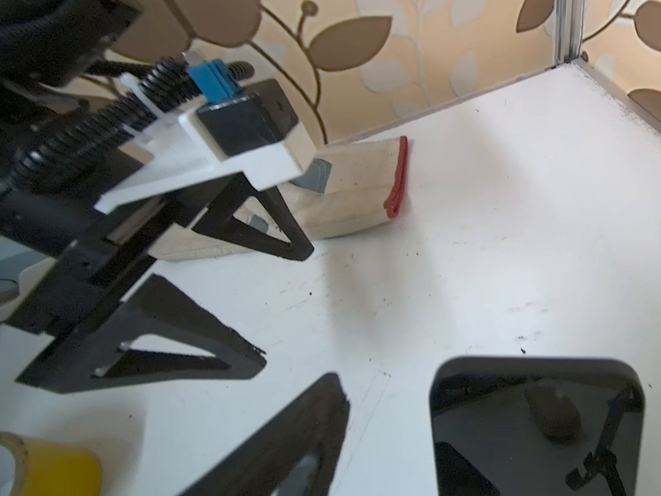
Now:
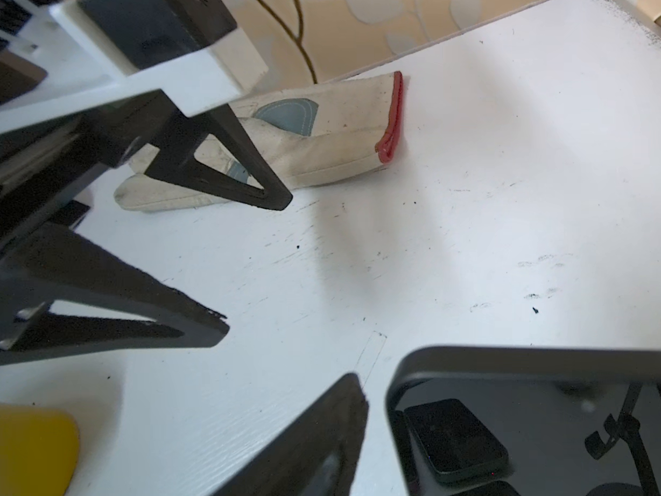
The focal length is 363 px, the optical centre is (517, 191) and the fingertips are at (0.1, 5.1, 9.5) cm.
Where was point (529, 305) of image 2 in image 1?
[517, 346]
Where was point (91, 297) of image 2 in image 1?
[173, 332]
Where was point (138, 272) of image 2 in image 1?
[206, 313]
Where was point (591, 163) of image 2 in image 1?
[572, 220]
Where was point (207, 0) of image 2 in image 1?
[282, 106]
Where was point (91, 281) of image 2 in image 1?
[177, 319]
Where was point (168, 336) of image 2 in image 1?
[218, 368]
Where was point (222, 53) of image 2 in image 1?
[290, 144]
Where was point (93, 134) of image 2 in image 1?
[175, 201]
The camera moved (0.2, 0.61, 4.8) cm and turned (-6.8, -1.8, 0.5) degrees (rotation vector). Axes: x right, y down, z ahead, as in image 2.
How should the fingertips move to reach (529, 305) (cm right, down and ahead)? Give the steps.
In image 1: (517, 346)
Lens distortion: small
With the camera's turn undone = (517, 346) rotated by (6.8, 1.8, -0.5) degrees = (529, 297)
Parallax in y = 297 - 305 = -8 px, too small to triangulate
Estimated depth ≈ 26.0 cm
Right of the camera ≈ 0.8 cm
Down from the camera ≈ 7.6 cm
From the fingertips = (right, down, depth) - fingertips = (0.8, 7.6, 26.0) - (0.1, 5.1, 9.5) = (0.7, 2.5, 16.5) cm
Would closing now pinch that exact spot? no
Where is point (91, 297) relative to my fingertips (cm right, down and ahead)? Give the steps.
In image 1: (173, 332)
Lens distortion: small
With the camera's turn undone = (173, 332) rotated by (6.8, 1.8, -0.5) degrees = (207, 284)
Parallax in x = 207 - 91 = 116 px
Pixels from centre = 207 - 517 = -310 px
Depth = (focal length × move right - pixels from centre × move ahead) / parallax = (363 × 0.2 - (-310) × 4.8) / 116 = (72.6 - (-1488)) / 116 = 1560.6 / 116 = 13.5 cm
Right of the camera ≈ -15.9 cm
Down from the camera ≈ 3.7 cm
From the fingertips = (right, down, depth) - fingertips = (-15.9, 3.7, 13.5) - (0.1, 5.1, 9.5) = (-16.0, -1.4, 4.0) cm
Would closing now pinch that exact spot? no
